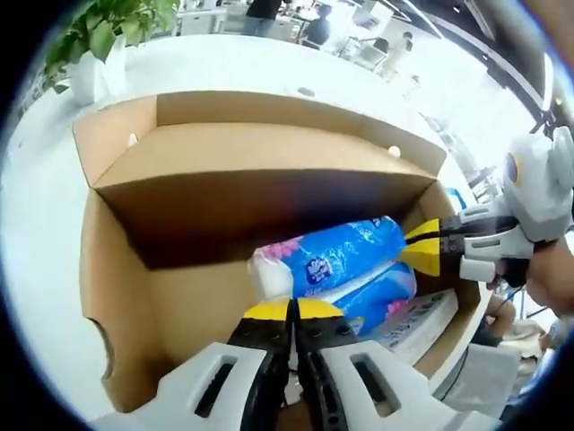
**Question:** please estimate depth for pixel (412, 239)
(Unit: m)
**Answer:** About 0.153m.

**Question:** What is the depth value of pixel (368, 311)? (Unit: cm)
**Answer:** Depth: 11.6cm.

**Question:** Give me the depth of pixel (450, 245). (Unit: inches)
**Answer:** The depth is 4.3in.

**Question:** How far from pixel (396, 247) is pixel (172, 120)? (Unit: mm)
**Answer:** About 268mm.

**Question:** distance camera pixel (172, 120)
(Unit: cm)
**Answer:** It's 16.5cm away.

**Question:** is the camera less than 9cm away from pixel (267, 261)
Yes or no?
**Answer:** No.

